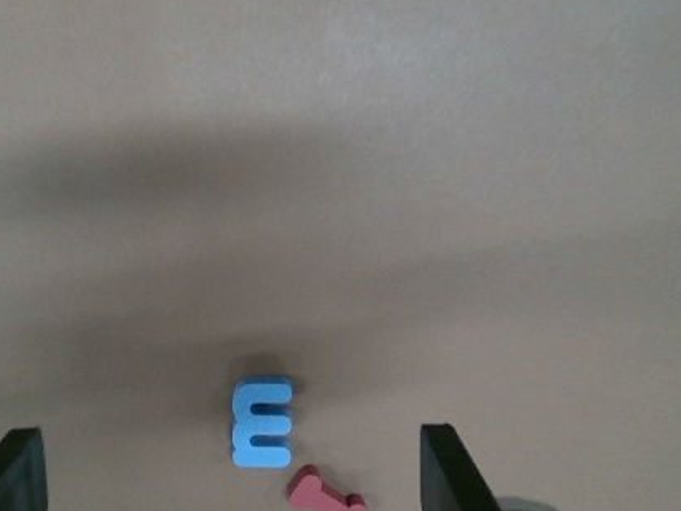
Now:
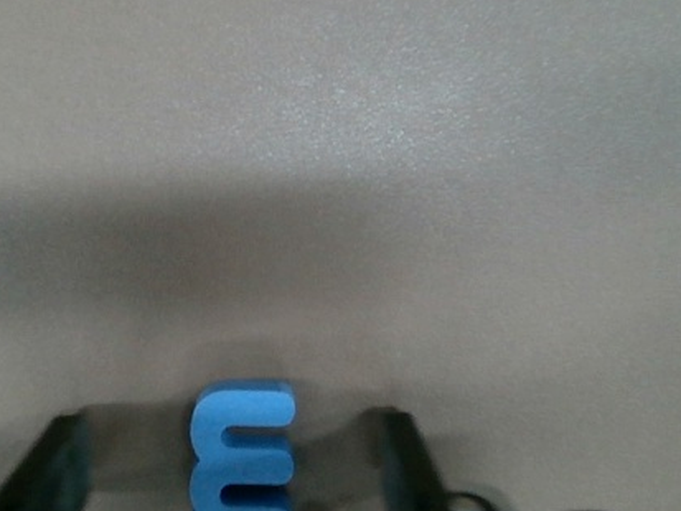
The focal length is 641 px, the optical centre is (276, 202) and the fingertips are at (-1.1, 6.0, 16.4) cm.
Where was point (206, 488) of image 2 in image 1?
[242, 437]
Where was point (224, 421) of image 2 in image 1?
[252, 400]
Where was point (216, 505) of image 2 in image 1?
[248, 445]
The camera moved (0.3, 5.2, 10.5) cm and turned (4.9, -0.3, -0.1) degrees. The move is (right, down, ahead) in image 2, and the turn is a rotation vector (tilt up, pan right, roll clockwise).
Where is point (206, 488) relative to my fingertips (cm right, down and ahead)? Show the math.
Same point in image 1: (242, 437)
Lens distortion: small
With the camera's turn undone = (242, 437) rotated by (-4.9, 0.3, 0.1) degrees = (244, 501)
Disparity in x = 244 - 206 = 38 px
Pixels from centre = 244 - 276 = -32 px
Depth = (focal length * move right - pixels from centre * move ahead) / disparity = (641 * 0.3 - (-32) * 10.5) / 38 = (192.3 - (-336)) / 38 = 528.3 / 38 = 13.9 cm
Right of the camera = (x - centre x) * depth / focal length = (206 - 276) * 13.9 / 641 = -1.5 cm
Down from the camera = (y - centre y) * depth / focal length = (488 - 202) * 13.9 / 641 = 6.2 cm
From the fingertips = (right, down, depth) - fingertips = (-1.5, 6.2, 13.9) - (-1.1, 6.0, 16.4) = (-0.4, 0.2, -2.5) cm
Is that point where the fingertips would close? yes
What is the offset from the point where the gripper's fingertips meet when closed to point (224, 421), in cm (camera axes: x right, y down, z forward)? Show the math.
Same point in image 1: (252, 400)
Lens distortion: small
With the camera's turn undone = (252, 400) rotated by (-4.9, 0.3, 0.1) degrees = (254, 462)
Disparity in y = 462 - 421 = 41 px
Pixels from centre = 462 - 202 = 260 px
Depth = (focal length * move down - pixels from centre * move ahead) / disparity = (641 * 5.2 - 260 * 10.5) / 41 = (3333.2 - 2730) / 41 = 603.2 / 41 = 14.7 cm
Right of the camera = (x - centre x) * depth / focal length = (224 - 276) * 14.7 / 641 = -1.2 cm
Down from the camera = (y - centre y) * depth / focal length = (421 - 202) * 14.7 / 641 = 5.0 cm
From the fingertips = (right, down, depth) - fingertips = (-1.2, 5.0, 14.7) - (-1.1, 6.0, 16.4) = (-0.1, -1.0, -1.7) cm
Is that point where the fingertips would close? maybe
